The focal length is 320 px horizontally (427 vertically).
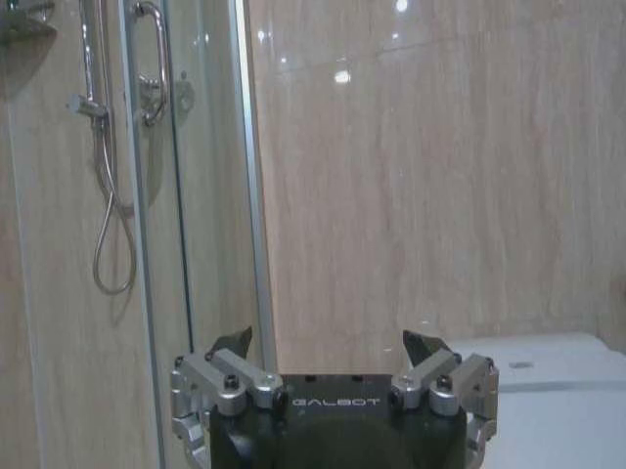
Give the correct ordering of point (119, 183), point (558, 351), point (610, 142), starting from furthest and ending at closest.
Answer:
1. point (119, 183)
2. point (610, 142)
3. point (558, 351)

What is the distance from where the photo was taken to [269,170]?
3.164 ft

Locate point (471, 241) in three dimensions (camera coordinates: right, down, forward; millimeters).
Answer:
(429, 8, 864)

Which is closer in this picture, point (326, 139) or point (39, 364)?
point (326, 139)

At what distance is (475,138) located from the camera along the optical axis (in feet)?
2.834

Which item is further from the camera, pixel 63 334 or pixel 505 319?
pixel 63 334

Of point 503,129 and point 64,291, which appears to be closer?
point 503,129

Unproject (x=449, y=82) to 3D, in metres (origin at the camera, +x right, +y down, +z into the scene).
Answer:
(0.370, -0.323, 0.870)

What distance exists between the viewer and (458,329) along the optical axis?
2.835ft

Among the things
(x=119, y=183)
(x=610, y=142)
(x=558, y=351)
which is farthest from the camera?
(x=119, y=183)

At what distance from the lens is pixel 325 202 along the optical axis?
929 mm

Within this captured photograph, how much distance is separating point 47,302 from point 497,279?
1.416 metres

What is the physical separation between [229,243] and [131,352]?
514 mm

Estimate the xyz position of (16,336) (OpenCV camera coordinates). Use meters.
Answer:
(-1.004, 0.249, 1.059)

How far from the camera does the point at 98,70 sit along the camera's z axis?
3.209 ft

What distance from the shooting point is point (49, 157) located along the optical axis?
1048mm

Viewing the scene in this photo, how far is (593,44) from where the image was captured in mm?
805

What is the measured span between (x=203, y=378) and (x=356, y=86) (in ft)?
2.876

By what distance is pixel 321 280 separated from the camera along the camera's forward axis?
0.923 meters

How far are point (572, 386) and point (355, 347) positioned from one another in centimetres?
49.0

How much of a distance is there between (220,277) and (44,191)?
0.786 m

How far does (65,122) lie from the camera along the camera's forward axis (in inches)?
40.71

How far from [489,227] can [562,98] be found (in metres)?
0.312
